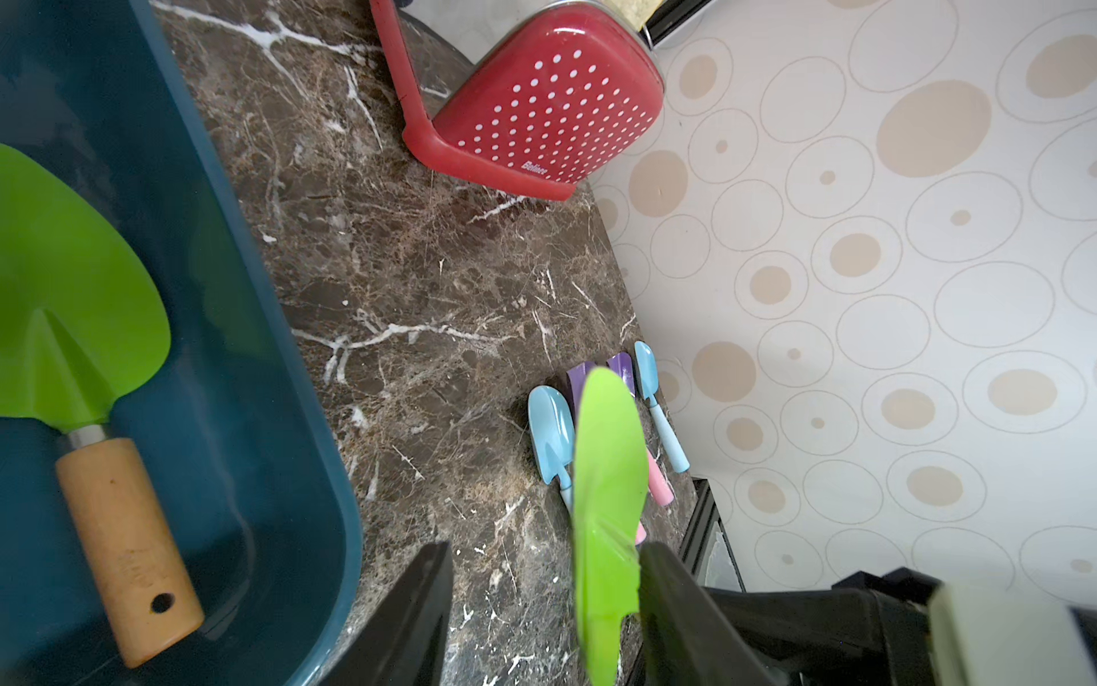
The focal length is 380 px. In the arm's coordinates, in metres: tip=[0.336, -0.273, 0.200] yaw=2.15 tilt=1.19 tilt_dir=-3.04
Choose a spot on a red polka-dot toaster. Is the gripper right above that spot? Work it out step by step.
Red polka-dot toaster: at (561, 96)
Going straight down, the gripper lands at: (322, 563)
Offset right in the picture ≈ 0.078 m
Offset up in the picture ≈ 0.336 m
Picture right, in the arm's axes = (cos(yaw), sin(yaw)) = (cos(2.15), sin(2.15)) = (-0.547, 0.837)
Picture up, in the arm's axes = (-sin(yaw), cos(yaw)) = (-0.837, -0.547)
Move = offset right * picture right + offset up * picture up = 0.078 * (-0.547, 0.837) + 0.336 * (-0.837, -0.547) = (-0.324, -0.119) m
New position = tip + move = (0.336, -0.273) + (-0.324, -0.119) = (0.012, -0.392) m
Length of the move = sqrt((-0.324)^2 + (-0.119)^2) = 0.345 m
Lined up (within 0.02 m)? 0.345 >= 0.02, so no
